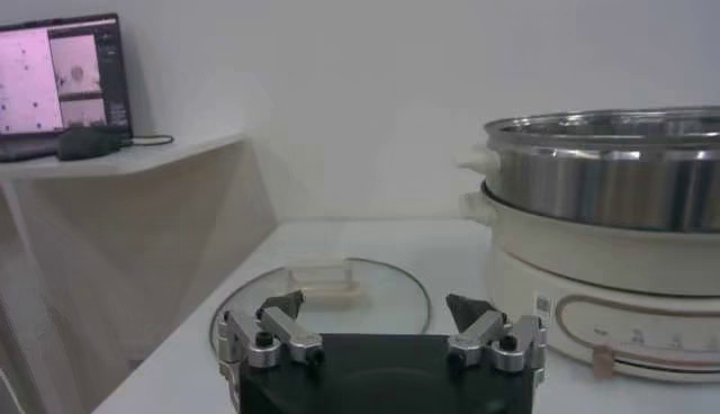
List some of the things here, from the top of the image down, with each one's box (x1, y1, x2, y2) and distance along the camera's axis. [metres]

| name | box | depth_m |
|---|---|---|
| laptop | [0, 14, 133, 162] | 0.777 |
| stainless steel steamer pot | [460, 107, 720, 233] | 0.269 |
| white electric cooker | [459, 107, 720, 382] | 0.295 |
| glass pot lid | [210, 258, 432, 350] | 0.469 |

